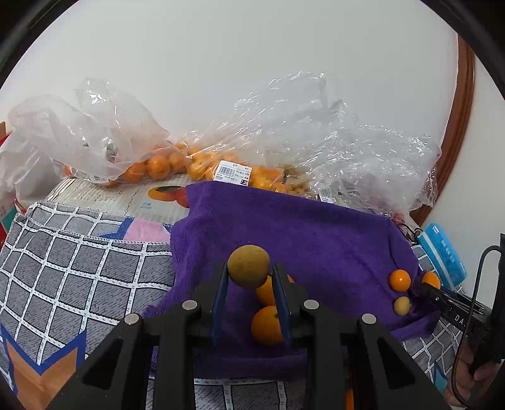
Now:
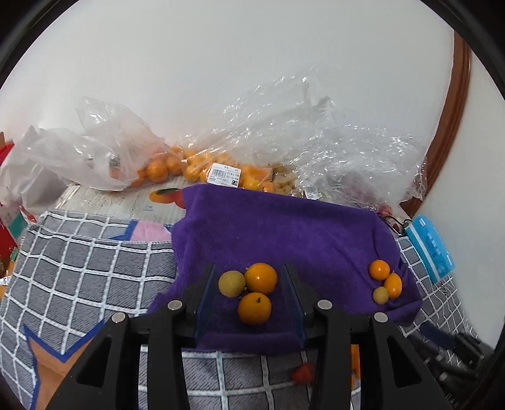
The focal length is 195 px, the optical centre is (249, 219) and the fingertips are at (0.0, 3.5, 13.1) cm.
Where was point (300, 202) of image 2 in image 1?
[315, 205]
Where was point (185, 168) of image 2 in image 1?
[189, 166]
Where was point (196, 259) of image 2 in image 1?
[201, 260]
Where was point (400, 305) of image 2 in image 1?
[419, 315]
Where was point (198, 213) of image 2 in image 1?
[203, 210]
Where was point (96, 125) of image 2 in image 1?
[95, 108]
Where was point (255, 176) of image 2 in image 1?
[266, 175]
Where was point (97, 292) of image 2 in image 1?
[80, 297]
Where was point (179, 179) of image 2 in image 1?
[182, 177]
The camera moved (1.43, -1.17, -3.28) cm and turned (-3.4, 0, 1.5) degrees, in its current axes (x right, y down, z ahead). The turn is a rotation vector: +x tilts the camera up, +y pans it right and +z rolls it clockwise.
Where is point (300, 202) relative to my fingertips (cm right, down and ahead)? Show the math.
Same point in image 1: (315, 205)
Lens distortion: too large to triangulate
Depth ≈ 30.0 cm
Right of the camera ≈ 8.1 cm
Down from the camera ≈ -2.7 cm
Offset = (right, down, depth) - fingertips = (8.1, -2.7, 30.0) - (0.0, 3.5, 13.1) = (8.1, -6.2, 16.9) cm
Between the fingers? no
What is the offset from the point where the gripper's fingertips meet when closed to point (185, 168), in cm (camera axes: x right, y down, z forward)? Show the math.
Same point in image 1: (189, 166)
Lens distortion: small
Without the rotation = (189, 166) rotated by (3.4, 0, -1.5) degrees = (186, 155)
Shift in y = 155 - 168 = -13 px
Pixels from centre = 155 - 219 = -64 px
Depth = (focal length * move down - pixels from centre * move ahead) / shift = (195 * (-1.17) - (-64) * (-3.28)) / (-13) = (-228.15 - 209.92) / (-13) = -438.07 / (-13) = 33.7 cm
Right of the camera ≈ -11.8 cm
Down from the camera ≈ -9.4 cm
Offset = (right, down, depth) - fingertips = (-11.8, -9.4, 33.7) - (0.0, 3.5, 13.1) = (-11.8, -12.9, 20.6) cm
Between the fingers? no
